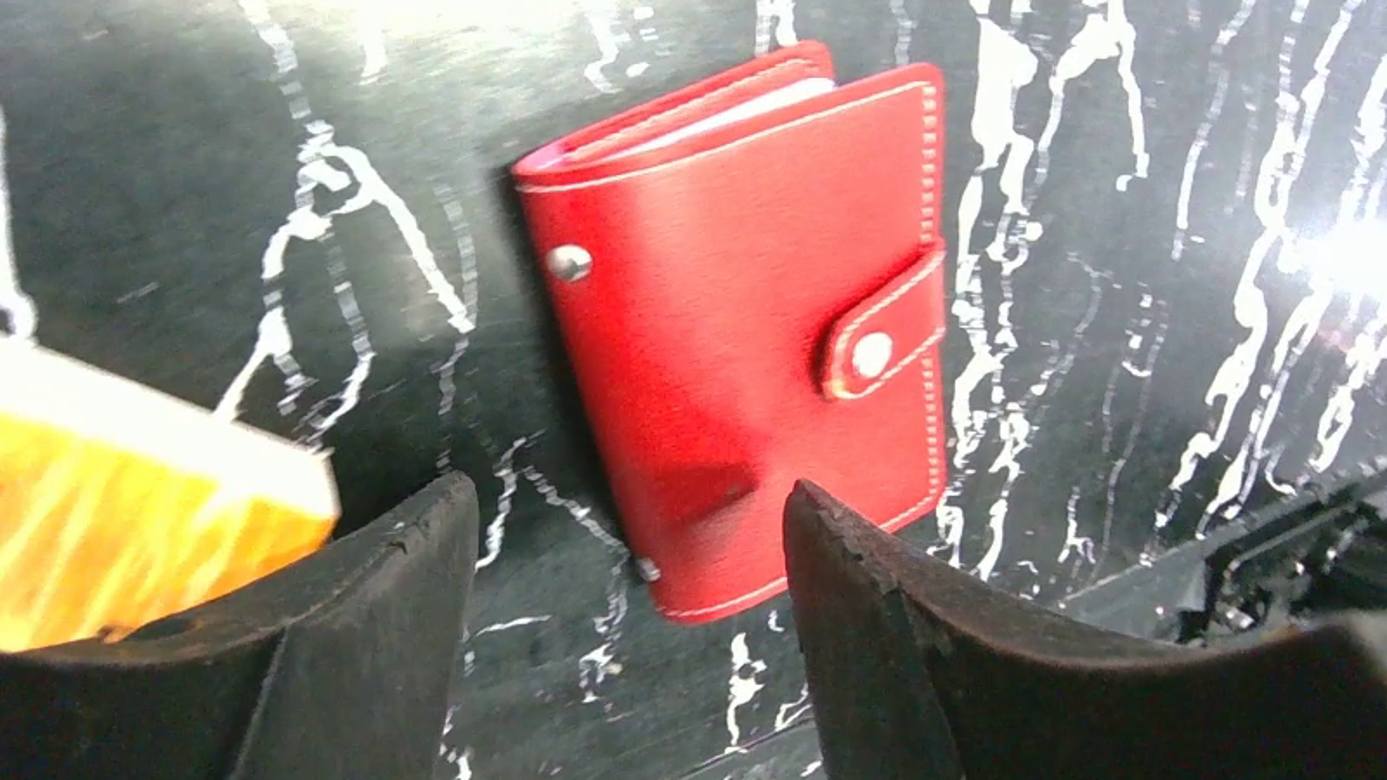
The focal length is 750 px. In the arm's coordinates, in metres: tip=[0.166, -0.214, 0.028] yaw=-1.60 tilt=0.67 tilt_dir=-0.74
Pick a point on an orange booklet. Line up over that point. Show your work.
Orange booklet: at (113, 505)
Spot straight below the gripper: (616, 483)
Offset right in the image ≈ -0.082 m
Offset up in the image ≈ 0.021 m (measured in the arm's xy plane; from this camera angle, the point appears below the landing spot)
Image right, in the arm's axes = (cos(yaw), sin(yaw)) = (cos(-1.60), sin(-1.60)) = (-0.029, -1.000)
Image up, in the arm's axes = (-sin(yaw), cos(yaw)) = (1.000, -0.029)
Move = offset right × image right + offset up × image up = -0.082 × (-0.029, -1.000) + 0.021 × (1.000, -0.029) = (0.023, 0.081) m
Target = tip + move = (0.166, -0.214) + (0.023, 0.081) = (0.189, -0.133) m
Length of the move = √(0.023² + 0.081²) = 0.084 m
Lined up to begin with (within 0.02 m)? 0.084 ≥ 0.02, so no
